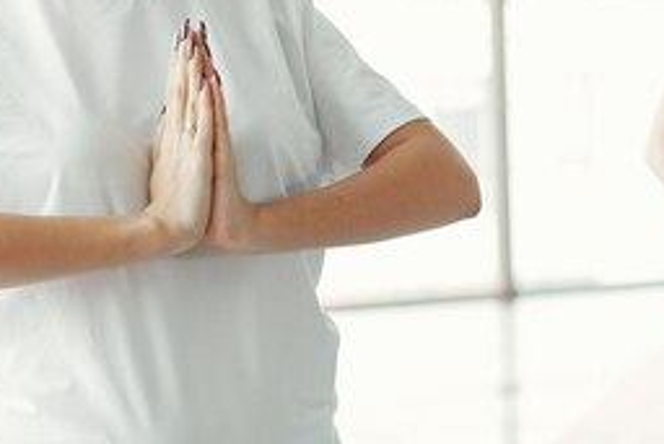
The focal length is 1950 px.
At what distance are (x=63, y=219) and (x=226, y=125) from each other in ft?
0.48

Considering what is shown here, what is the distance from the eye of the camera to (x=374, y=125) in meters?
1.71

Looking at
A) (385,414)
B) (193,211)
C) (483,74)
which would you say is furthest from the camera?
(483,74)

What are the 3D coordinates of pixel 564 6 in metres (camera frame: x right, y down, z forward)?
(0.92, -0.85, 7.76)

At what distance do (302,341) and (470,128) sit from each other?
6.16 m

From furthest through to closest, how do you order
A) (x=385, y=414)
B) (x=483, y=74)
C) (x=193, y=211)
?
(x=483, y=74) → (x=385, y=414) → (x=193, y=211)

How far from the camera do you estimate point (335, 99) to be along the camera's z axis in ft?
5.63

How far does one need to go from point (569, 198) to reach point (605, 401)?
1.90 m

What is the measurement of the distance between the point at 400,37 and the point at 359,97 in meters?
5.95

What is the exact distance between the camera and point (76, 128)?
1.56 meters

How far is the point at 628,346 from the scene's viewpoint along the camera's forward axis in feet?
22.7

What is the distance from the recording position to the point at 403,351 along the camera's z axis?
6942 millimetres

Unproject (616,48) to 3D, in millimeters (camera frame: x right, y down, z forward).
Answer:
(1135, -697, 7870)

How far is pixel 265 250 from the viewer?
1.55 meters

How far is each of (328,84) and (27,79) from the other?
0.93 ft

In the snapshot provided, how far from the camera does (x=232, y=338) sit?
158 cm

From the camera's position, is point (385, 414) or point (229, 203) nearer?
point (229, 203)

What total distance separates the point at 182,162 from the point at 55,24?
7.2 inches

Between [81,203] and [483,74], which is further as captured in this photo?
[483,74]

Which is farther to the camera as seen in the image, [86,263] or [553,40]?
[553,40]

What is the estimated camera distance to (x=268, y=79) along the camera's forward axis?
64.6 inches

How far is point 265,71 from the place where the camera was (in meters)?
1.64

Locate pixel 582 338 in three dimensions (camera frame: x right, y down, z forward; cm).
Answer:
(89, 41, 707)
